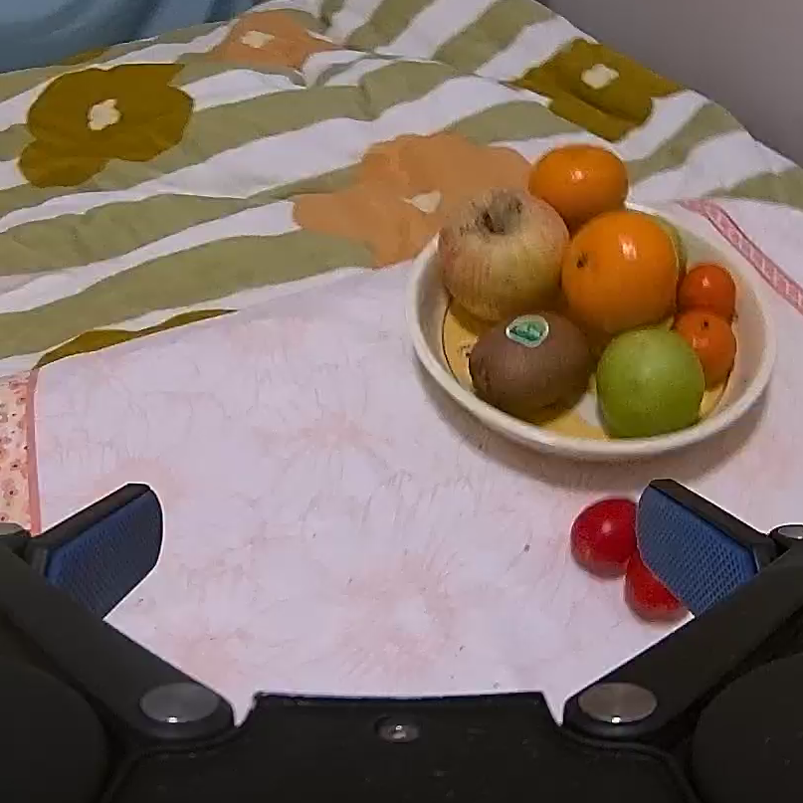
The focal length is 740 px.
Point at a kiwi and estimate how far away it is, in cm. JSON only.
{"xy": [530, 364], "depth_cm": 34.0}
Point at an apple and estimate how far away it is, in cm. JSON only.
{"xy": [502, 247], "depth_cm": 37.0}
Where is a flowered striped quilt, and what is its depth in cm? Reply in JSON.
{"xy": [0, 225], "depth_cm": 80.1}
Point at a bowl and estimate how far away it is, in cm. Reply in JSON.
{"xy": [563, 440], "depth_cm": 31.5}
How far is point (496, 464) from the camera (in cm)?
34.7
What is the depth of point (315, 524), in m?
0.327
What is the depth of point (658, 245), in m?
0.342
